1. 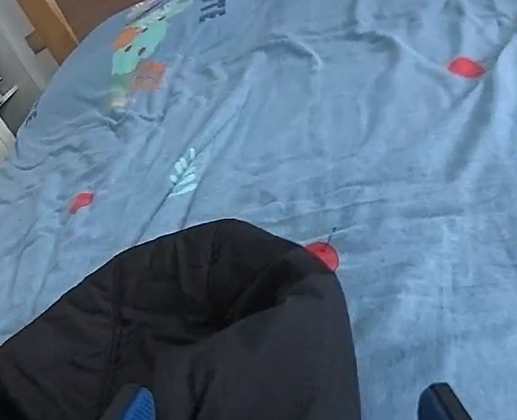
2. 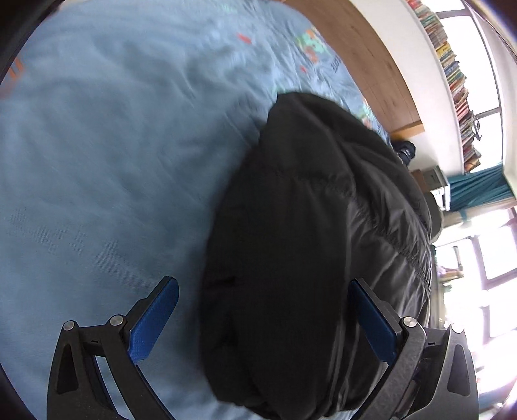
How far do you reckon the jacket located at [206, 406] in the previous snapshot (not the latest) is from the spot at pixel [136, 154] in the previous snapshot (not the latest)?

0.540 m

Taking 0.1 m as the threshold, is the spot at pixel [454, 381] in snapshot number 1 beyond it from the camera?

yes

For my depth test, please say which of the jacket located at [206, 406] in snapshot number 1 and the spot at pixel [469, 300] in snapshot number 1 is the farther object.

the spot at pixel [469, 300] in snapshot number 1

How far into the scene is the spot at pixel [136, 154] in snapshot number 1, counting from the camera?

0.647 m

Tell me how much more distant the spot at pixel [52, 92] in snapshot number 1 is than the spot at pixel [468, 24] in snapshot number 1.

0.565 m

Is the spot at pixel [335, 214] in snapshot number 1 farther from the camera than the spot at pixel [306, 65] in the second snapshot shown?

no

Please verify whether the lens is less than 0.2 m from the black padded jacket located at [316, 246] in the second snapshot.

yes

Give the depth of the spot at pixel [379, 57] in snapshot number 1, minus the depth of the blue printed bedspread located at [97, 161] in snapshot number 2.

0.450 m

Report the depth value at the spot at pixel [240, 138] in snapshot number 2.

0.198 m

